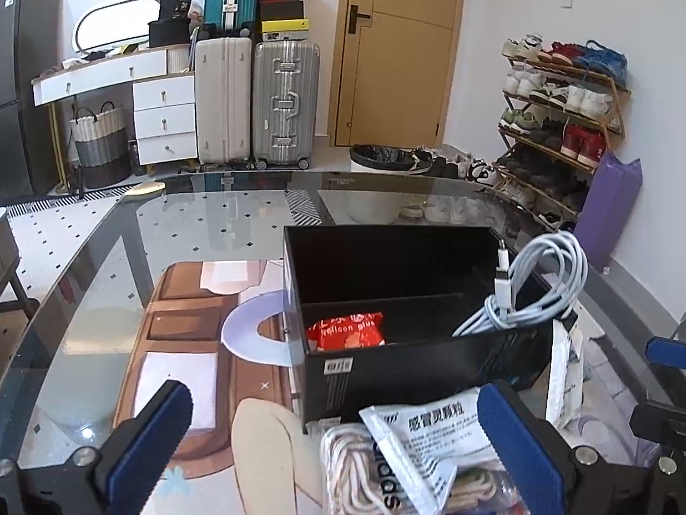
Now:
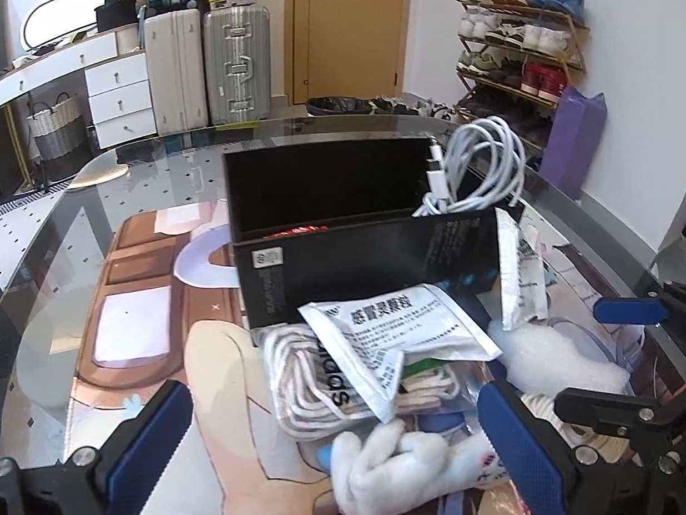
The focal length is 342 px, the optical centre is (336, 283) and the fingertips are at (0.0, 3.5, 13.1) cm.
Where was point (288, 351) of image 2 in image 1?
[345, 453]
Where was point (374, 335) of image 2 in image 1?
[428, 442]
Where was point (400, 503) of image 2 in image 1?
out of view
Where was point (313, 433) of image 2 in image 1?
out of view
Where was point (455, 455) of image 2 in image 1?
out of view
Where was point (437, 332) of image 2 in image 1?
[485, 442]
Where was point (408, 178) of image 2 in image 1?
[464, 264]
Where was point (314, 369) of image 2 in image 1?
[368, 470]
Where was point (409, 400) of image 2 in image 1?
[451, 503]
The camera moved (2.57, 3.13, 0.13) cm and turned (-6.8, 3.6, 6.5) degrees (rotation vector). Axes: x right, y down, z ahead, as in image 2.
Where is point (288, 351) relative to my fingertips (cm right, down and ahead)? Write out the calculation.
Same point in image 1: (345, 453)
Lens distortion: too large to triangulate
Estimated depth: about 15.9 cm
Right of the camera = (x - centre x) * depth / focal length = (288 - 336) * 15.9 / 342 = -2.2 cm
Down from the camera = (y - centre y) * depth / focal length = (351 - 283) * 15.9 / 342 = 3.2 cm
From the fingertips = (right, down, depth) - fingertips = (-2.2, 3.2, 15.9) - (0.0, 3.5, 13.1) = (-2.2, -0.3, 2.8) cm
Between the fingers? no
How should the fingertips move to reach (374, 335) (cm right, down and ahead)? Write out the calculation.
Same point in image 1: (428, 442)
Lens distortion: too large to triangulate
Estimated depth: about 16.8 cm
Right of the camera = (x - centre x) * depth / focal length = (374 - 336) * 16.8 / 342 = 1.9 cm
Down from the camera = (y - centre y) * depth / focal length = (335 - 283) * 16.8 / 342 = 2.6 cm
From the fingertips = (right, down, depth) - fingertips = (1.9, 2.6, 16.8) - (0.0, 3.5, 13.1) = (1.9, -0.9, 3.7) cm
Between the fingers? no
